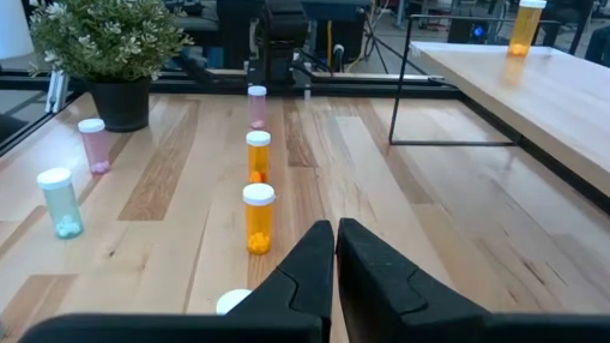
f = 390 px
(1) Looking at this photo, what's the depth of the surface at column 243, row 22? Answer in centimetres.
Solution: Roughly 108.6 centimetres from the viewpoint.
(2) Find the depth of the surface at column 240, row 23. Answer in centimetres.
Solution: About 108.8 centimetres from the camera.
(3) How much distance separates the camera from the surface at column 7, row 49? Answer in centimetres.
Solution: Roughly 316.2 centimetres.
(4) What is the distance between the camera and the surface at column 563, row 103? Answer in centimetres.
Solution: I'd say 30.7 centimetres.
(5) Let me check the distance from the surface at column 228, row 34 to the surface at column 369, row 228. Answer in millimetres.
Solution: Around 883 millimetres.
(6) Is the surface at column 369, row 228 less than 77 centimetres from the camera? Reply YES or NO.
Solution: YES
